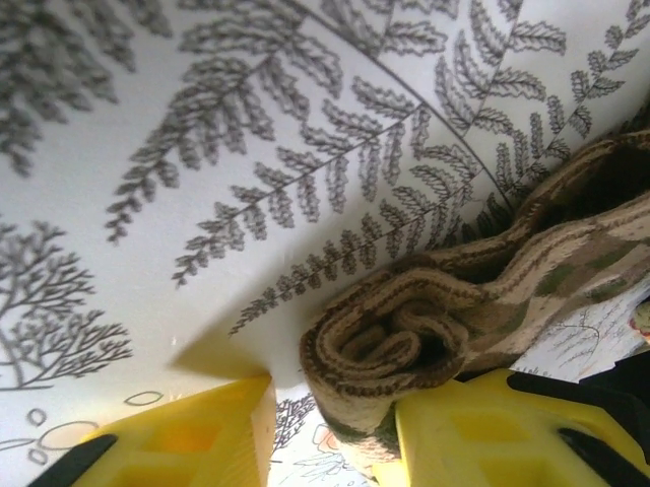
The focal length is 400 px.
Q1. Who's closer to the camera, the spot at (x=69, y=85) or the tan-and-brown argyle knitted sock at pixel (x=391, y=346)?
1: the spot at (x=69, y=85)
2: the tan-and-brown argyle knitted sock at pixel (x=391, y=346)
A1. 1

Q2. Of the two, the spot at (x=171, y=277) and the spot at (x=441, y=312), which is closest to the camera?
1: the spot at (x=441, y=312)
2: the spot at (x=171, y=277)
A2. 2

Q3. Camera-wise, the spot at (x=489, y=235) or the spot at (x=145, y=430), which is closer?
1: the spot at (x=489, y=235)
2: the spot at (x=145, y=430)
A3. 2

Q4. From this vantage point, how far off is the spot at (x=434, y=155)?
1: 6.8 cm
2: 4.2 cm
A4. 1

Q5. Estimate the distance that separates the tan-and-brown argyle knitted sock at pixel (x=391, y=346) and the spot at (x=441, y=312). Report lengths in centimeters.
A5. 1.2 cm

Q6. Estimate depth: the spot at (x=370, y=276).
1: 15.7 cm
2: 30.2 cm
3: 58.2 cm
4: 8.1 cm
A6. 4

Q7. How far does the spot at (x=145, y=430) sit from the spot at (x=489, y=235)?
1: 8.2 cm
2: 13.2 cm
3: 21.3 cm
A7. 1

